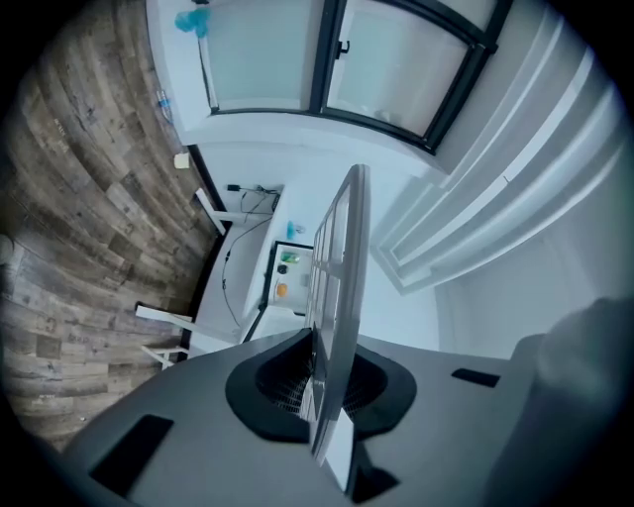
Estimate the distance between the camera and the surface at column 407, row 214.
~111.4 cm
What's the depth to the surface at column 427, row 212?
~103.7 cm
What's the depth to the surface at column 245, row 172?
~92.9 cm
Which of the surface at column 208, row 267 and the surface at column 454, row 282 is at the greater distance from the camera?
the surface at column 454, row 282
When you look at this photo, can you tell me which of the two, the surface at column 441, row 249 or the surface at column 228, row 305, is positioned farther away from the camera that took it?
the surface at column 228, row 305
